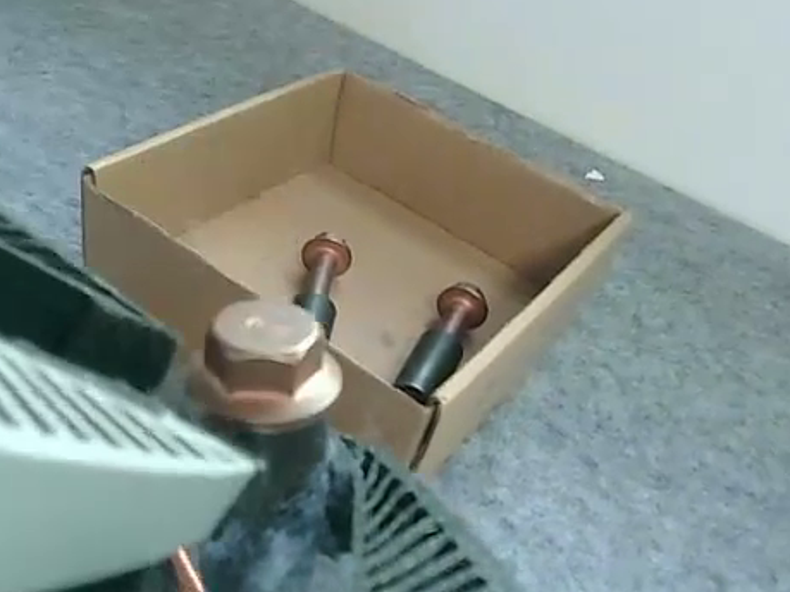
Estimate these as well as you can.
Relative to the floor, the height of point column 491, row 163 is 4cm.
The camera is 20cm above the floor.
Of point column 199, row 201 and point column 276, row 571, point column 276, row 571 is higher.
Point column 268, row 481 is 12cm above the floor.
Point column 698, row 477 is 0cm above the floor.
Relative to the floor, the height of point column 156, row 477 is 14cm.
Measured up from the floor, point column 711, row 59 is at 7cm.
